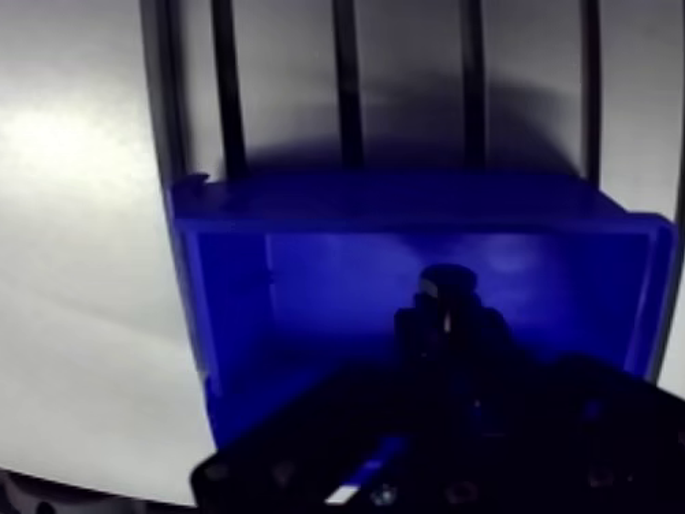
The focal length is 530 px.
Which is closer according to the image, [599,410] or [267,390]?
[599,410]

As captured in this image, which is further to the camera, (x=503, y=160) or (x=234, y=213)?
(x=503, y=160)

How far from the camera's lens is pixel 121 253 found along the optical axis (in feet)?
0.739

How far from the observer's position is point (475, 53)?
0.647 ft

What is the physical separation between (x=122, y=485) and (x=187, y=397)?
0.100 m

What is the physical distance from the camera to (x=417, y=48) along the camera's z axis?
193mm

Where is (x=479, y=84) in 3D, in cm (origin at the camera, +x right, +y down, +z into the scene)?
(5.5, -7.1, 20.1)

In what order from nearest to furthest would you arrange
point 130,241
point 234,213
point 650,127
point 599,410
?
point 599,410
point 234,213
point 650,127
point 130,241

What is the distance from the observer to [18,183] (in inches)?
8.57

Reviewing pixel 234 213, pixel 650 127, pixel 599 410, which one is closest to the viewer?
pixel 599 410

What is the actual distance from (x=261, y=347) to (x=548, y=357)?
0.438 feet

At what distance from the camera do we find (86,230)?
223 millimetres

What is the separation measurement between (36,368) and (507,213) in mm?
261

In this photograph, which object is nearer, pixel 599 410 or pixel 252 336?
pixel 599 410

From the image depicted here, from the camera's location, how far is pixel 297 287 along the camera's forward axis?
234mm

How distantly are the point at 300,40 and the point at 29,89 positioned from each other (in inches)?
4.99

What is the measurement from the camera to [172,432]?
10.34 inches

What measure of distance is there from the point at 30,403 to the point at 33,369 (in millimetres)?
30

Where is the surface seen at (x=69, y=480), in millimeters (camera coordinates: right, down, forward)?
(-183, 149, 293)

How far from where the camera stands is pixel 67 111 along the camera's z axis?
0.664 ft

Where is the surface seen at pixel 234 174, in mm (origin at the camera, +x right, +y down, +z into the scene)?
(-47, -36, 222)

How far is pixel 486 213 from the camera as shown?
5.83 inches
